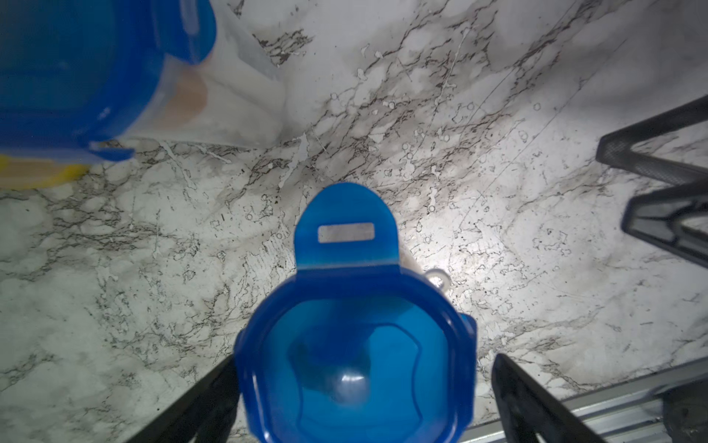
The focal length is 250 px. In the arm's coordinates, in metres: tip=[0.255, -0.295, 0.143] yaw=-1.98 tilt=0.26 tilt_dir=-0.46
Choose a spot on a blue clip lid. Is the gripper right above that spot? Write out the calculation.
Blue clip lid: at (82, 51)
Spot straight below the gripper: (362, 365)
Offset right in the image ≈ -0.074 m
Offset up in the image ≈ 0.098 m
Image right, in the arm's axes = (cos(yaw), sin(yaw)) = (cos(-1.98), sin(-1.98)) = (-0.398, -0.917)
Image up, in the arm's axes = (-sin(yaw), cos(yaw)) = (0.917, -0.398)
Move = offset right * image right + offset up * image up = -0.074 * (-0.398, -0.917) + 0.098 * (0.917, -0.398) = (0.119, 0.029) m
Target = tip + move = (0.255, -0.295) + (0.119, 0.029) = (0.374, -0.266) m
Length of the move = sqrt(0.119^2 + 0.029^2) = 0.122 m
Lined up (within 0.02 m)? 0.122 >= 0.02, so no
